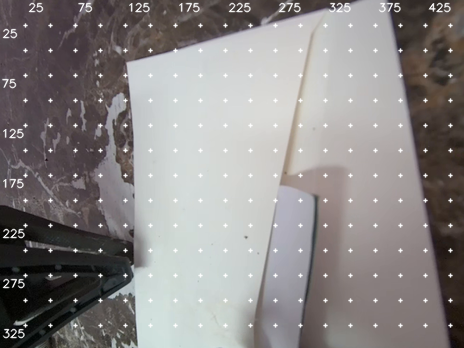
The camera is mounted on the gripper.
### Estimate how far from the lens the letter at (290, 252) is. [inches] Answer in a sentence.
The range from the camera to the letter at (290, 252) is 3.7 inches.

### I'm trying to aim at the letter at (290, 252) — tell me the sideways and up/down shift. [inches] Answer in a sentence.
In the plane normal to the approach direction, the tool must move to align with the letter at (290, 252) by 0.6 inches right and 1.2 inches up.

